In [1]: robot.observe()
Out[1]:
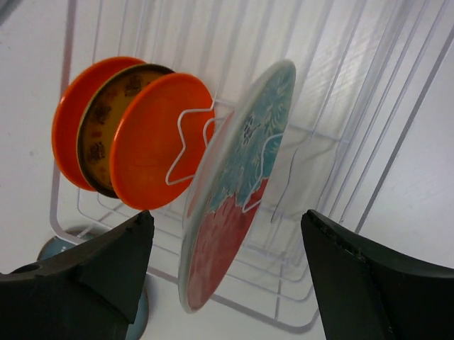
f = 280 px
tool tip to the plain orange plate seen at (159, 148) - 14.7 centimeters
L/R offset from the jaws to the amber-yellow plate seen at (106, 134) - 10.9 centimeters left
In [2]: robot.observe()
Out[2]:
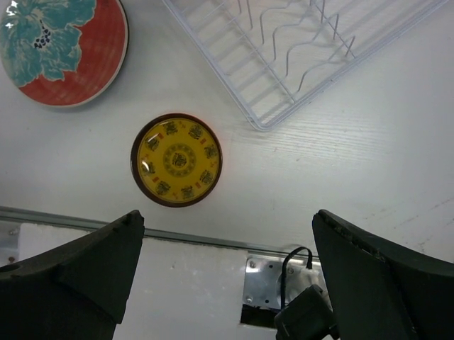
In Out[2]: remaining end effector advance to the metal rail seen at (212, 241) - 14.4 centimeters
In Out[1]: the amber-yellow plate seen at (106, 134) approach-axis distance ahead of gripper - 11.2 centimeters
